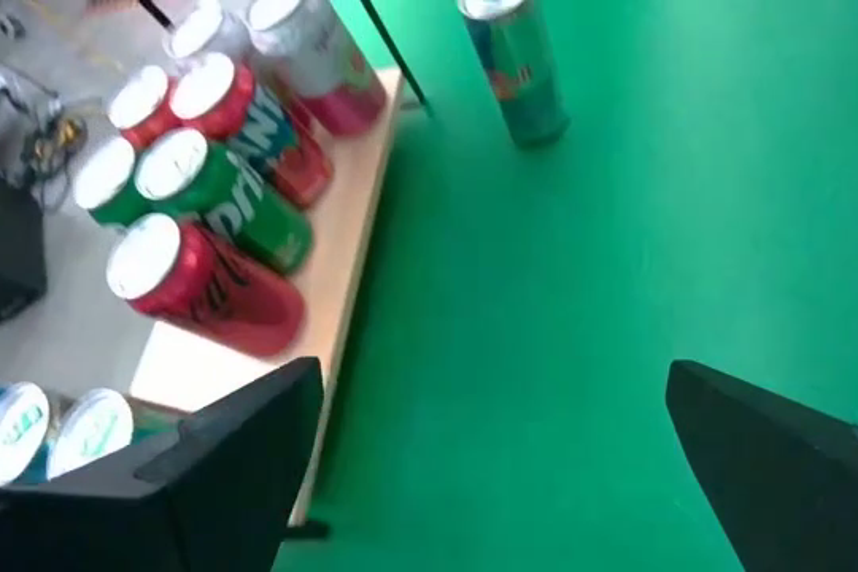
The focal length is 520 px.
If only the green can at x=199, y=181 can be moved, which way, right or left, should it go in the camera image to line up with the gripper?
right

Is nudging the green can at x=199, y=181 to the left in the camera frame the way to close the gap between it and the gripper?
no

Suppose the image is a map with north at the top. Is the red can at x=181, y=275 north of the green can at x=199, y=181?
no

